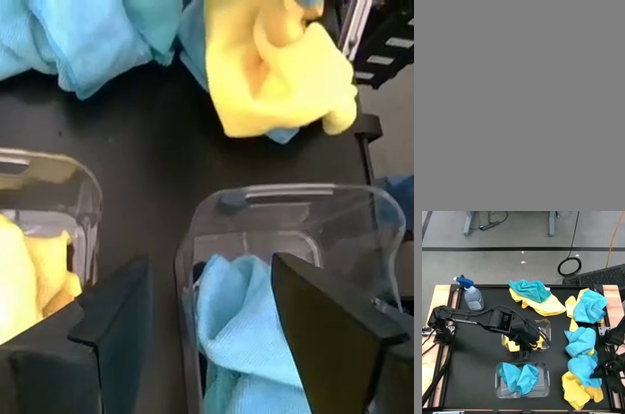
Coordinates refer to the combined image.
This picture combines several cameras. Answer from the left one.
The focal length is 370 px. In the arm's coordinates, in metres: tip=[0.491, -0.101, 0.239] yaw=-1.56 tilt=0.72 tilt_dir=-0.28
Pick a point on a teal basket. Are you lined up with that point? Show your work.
Teal basket: at (292, 213)
Going straight down, the gripper lands at: (127, 318)
Offset right in the picture ≈ 0.131 m
Offset up in the picture ≈ 0.086 m
Picture right, in the arm's axes = (cos(yaw), sin(yaw)) = (cos(-1.56), sin(-1.56)) = (0.011, -1.000)
Picture up, in the arm's axes = (-sin(yaw), cos(yaw)) = (1.000, 0.011)
Move = offset right * picture right + offset up * picture up = 0.131 * (0.011, -1.000) + 0.086 * (1.000, 0.011) = (0.087, -0.130) m
Goal = tip + move = (0.491, -0.101) + (0.087, -0.130) = (0.578, -0.231) m
Length of the move = sqrt(0.087^2 + (-0.130)^2) = 0.156 m
Lined up (within 0.02 m)? 0.156 >= 0.02, so no
